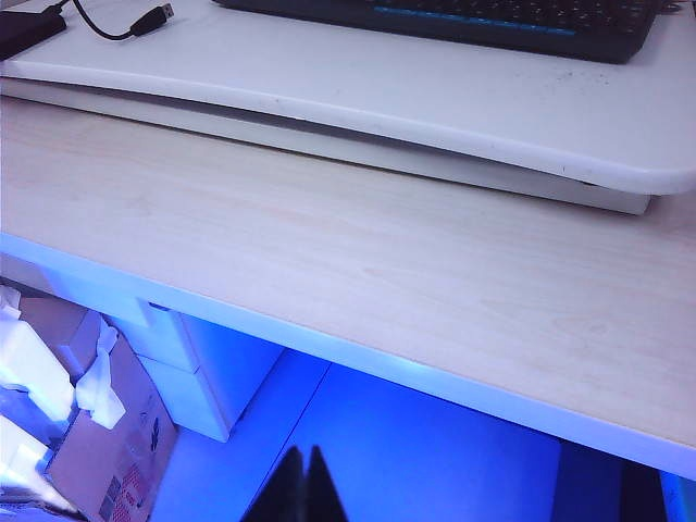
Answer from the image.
Input: Do you see a black keyboard anywhere? Reply YES or NO.
Output: YES.
Input: Give the pixel coordinates of a loose silvery USB plug.
Output: 153,17
Input: Camera distance of pixel 307,408? [inches] Number only.
Output: 42.3
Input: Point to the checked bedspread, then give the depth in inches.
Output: No checked bedspread in view.
